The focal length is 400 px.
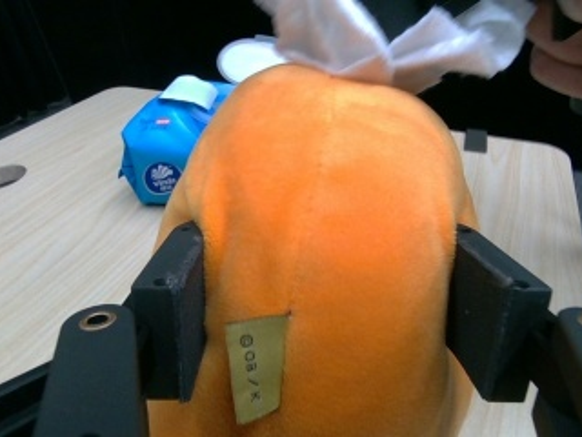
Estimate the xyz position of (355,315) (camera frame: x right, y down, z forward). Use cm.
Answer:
(1.2, 1.9, 7.6)

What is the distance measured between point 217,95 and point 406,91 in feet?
0.901

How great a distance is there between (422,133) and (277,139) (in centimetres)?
3.2

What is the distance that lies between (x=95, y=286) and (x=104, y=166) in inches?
6.86

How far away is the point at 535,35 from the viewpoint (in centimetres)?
15.5

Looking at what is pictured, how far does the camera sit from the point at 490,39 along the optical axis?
110mm

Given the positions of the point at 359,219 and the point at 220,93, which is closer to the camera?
the point at 359,219

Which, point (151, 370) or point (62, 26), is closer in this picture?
point (151, 370)

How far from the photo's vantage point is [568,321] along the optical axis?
6.5 cm

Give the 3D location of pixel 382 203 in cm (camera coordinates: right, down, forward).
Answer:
(1.8, -0.3, 7.8)

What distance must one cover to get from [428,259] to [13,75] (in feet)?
7.593

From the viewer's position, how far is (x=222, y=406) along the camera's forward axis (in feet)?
0.264

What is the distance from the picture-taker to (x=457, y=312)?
8.5 cm

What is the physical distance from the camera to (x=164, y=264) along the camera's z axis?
0.073 meters

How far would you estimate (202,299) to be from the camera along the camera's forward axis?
0.083 metres

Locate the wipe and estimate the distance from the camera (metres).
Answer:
[373,42], 0.104 metres

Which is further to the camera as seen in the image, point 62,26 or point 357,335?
point 62,26

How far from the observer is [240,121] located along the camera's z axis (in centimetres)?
8.8

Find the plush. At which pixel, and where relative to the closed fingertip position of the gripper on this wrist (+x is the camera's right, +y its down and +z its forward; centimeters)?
(328, 226), offset (-0.1, -0.6, -3.7)
